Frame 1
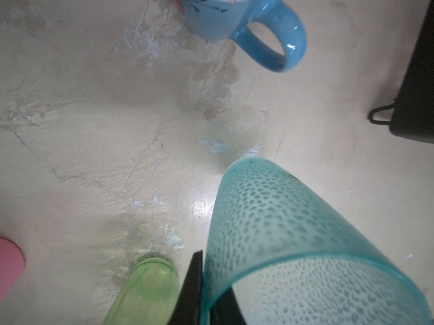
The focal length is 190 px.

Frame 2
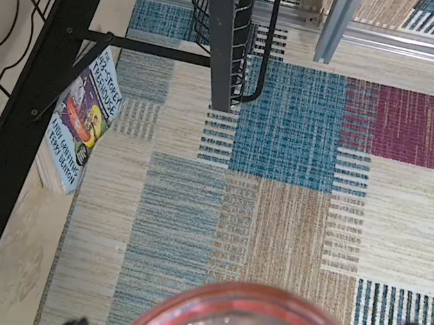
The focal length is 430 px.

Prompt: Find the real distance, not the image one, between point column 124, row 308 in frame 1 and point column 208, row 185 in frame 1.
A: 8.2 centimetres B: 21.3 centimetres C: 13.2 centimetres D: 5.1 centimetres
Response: C

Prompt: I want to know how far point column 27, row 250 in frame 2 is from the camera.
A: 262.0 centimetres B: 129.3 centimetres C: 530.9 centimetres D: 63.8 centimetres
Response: D

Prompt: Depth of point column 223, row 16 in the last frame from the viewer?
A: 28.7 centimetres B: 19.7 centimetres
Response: A

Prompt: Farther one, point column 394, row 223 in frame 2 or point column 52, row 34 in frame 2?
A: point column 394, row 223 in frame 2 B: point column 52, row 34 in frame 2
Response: A

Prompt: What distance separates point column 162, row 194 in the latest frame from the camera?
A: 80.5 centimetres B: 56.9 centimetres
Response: A

